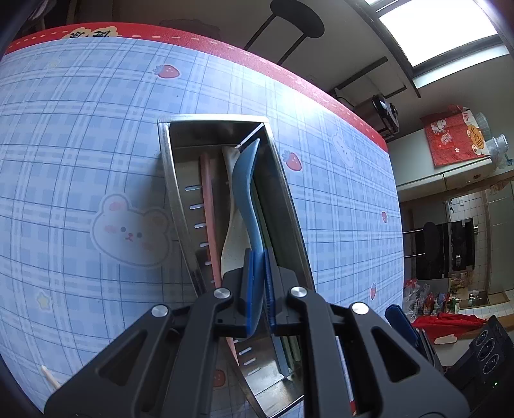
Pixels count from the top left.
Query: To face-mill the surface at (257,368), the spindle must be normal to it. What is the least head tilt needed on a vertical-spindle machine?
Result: 0 degrees.
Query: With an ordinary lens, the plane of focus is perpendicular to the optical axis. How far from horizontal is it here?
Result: 34 degrees.
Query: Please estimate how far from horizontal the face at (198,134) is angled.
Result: 84 degrees.
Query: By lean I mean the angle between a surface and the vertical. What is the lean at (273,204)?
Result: 6 degrees.
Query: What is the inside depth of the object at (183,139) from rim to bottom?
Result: 3.9 centimetres.
